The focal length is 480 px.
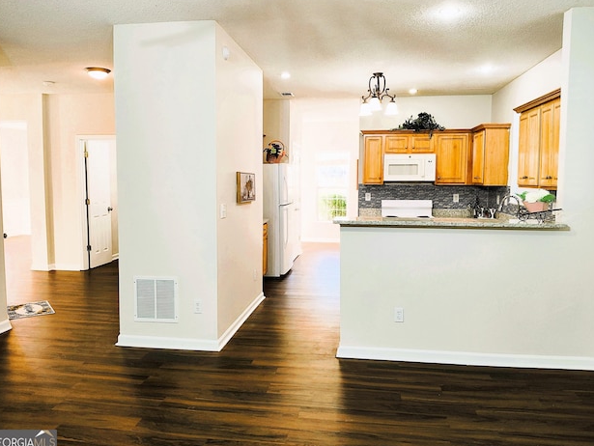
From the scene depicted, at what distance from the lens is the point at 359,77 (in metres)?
5.80

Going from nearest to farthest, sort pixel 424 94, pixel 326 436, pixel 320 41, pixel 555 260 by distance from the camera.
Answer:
1. pixel 326 436
2. pixel 555 260
3. pixel 320 41
4. pixel 424 94

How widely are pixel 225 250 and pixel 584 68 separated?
10.4 feet

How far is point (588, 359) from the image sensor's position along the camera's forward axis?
11.8 feet

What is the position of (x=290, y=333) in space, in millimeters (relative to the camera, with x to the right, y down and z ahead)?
(-63, 1034, 4457)

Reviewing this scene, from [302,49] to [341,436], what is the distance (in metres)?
3.48

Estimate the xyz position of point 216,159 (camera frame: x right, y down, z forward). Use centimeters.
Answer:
(-66, -52, 390)

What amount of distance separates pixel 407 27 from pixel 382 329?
251 centimetres

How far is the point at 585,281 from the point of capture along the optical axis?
3596 millimetres

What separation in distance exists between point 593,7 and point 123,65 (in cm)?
365

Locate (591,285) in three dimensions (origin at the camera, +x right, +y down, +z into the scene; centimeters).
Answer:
(222, 47, 359)

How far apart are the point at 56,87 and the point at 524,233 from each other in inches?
247

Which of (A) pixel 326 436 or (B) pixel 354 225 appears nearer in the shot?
(A) pixel 326 436

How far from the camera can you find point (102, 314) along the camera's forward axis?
5053 millimetres

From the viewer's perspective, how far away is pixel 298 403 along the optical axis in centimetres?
304

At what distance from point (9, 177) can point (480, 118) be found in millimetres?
10745

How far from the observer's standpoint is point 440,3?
3493 mm

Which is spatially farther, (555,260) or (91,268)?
(91,268)

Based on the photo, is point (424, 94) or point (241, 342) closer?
point (241, 342)

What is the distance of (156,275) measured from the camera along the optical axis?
4.06m

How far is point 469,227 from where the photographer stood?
12.0 ft

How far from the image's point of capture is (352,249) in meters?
3.81

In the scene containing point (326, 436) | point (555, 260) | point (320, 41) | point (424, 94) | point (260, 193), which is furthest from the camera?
point (424, 94)
